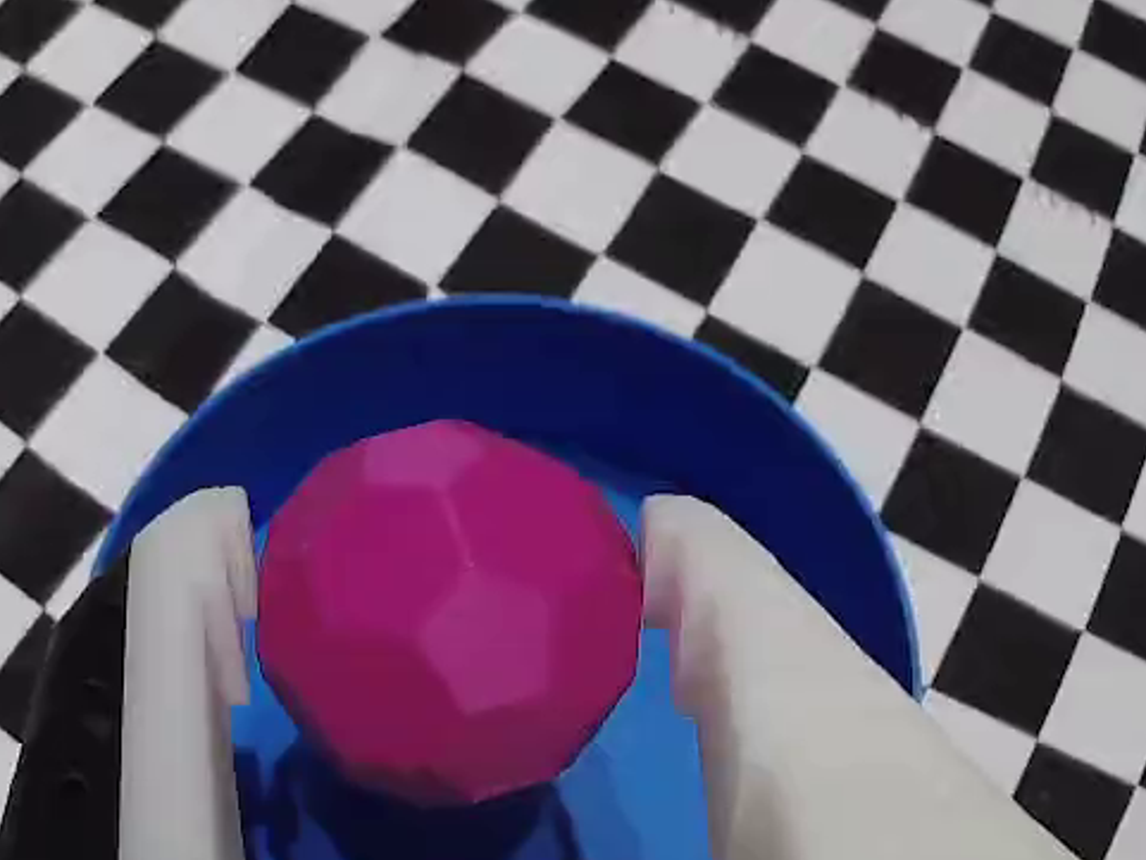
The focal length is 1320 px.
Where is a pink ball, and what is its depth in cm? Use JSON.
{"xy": [451, 591], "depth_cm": 11.1}
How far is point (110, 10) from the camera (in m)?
0.25
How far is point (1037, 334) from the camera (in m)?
0.21
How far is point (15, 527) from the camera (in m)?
0.19
